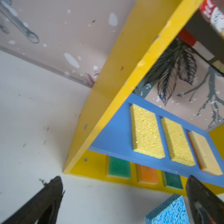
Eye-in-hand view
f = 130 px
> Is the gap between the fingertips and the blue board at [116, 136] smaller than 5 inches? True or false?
False.
